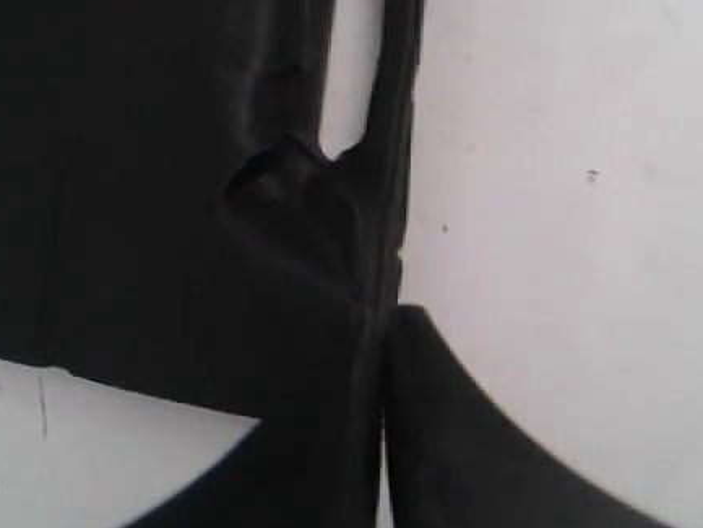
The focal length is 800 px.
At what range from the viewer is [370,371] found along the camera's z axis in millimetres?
99

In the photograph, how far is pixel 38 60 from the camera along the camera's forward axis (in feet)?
0.912

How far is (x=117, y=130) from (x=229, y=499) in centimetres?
22.2

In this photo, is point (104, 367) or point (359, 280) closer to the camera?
point (359, 280)

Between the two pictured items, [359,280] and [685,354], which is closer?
[359,280]

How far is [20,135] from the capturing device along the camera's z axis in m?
0.280

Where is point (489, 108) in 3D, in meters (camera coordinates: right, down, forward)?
(0.052, -0.058, 0.294)

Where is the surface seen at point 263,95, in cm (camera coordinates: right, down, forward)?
(-2.9, -5.5, 25.8)

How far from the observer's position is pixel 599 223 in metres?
0.286

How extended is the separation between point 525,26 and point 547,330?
11.2 cm

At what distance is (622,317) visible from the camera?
286 mm

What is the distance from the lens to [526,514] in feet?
0.215

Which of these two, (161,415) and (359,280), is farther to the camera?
(161,415)

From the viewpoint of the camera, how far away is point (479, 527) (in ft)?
0.207

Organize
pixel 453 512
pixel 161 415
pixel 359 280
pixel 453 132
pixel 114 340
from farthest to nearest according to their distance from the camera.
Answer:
pixel 161 415, pixel 453 132, pixel 114 340, pixel 359 280, pixel 453 512

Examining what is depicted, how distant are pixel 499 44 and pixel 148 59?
0.127m

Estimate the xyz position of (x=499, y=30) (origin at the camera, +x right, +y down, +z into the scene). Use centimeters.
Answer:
(5.5, -8.7, 29.2)

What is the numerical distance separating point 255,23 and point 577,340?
158mm

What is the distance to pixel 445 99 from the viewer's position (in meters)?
0.298

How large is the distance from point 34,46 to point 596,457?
0.244 metres

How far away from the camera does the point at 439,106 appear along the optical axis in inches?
11.75

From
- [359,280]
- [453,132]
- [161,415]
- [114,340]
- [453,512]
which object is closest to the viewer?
[453,512]

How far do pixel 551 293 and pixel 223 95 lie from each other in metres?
0.136
